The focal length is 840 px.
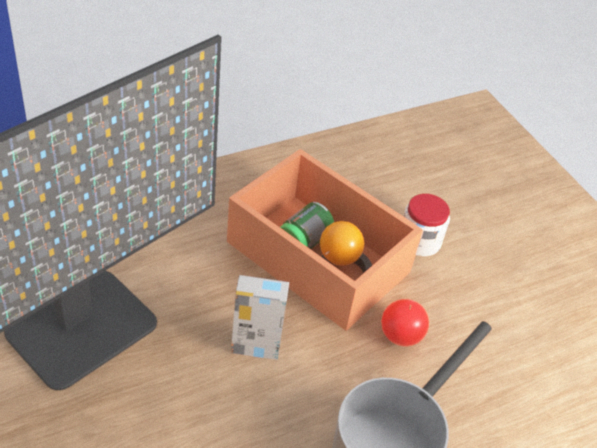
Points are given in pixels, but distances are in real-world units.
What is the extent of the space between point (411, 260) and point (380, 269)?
0.136 meters

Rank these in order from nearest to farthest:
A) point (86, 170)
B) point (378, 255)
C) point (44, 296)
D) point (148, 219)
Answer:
1. point (86, 170)
2. point (44, 296)
3. point (148, 219)
4. point (378, 255)

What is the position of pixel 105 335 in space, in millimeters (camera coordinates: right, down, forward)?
(-331, 191, 1449)

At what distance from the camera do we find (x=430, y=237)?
5.308ft

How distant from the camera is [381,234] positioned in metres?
1.613

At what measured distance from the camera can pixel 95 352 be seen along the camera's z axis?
142.3cm

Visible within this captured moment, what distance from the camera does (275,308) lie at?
4.457 ft

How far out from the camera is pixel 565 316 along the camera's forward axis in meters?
1.596

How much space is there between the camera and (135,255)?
1.591m

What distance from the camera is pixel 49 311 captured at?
1472 millimetres

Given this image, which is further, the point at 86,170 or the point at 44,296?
the point at 44,296

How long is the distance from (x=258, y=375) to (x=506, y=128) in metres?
0.904

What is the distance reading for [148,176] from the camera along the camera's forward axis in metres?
1.344

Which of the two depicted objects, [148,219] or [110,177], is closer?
[110,177]

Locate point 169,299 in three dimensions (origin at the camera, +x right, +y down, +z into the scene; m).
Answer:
(-0.234, 0.136, 1.529)

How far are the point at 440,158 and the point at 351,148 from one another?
200 millimetres

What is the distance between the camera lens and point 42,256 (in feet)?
4.167

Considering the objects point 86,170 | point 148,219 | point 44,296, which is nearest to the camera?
point 86,170

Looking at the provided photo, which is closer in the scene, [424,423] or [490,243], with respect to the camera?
[424,423]

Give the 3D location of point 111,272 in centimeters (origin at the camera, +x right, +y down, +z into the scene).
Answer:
(-34.5, 8.9, 155.8)

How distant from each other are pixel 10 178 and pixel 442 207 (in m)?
0.829

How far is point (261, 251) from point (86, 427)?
44.7cm

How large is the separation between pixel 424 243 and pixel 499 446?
415mm
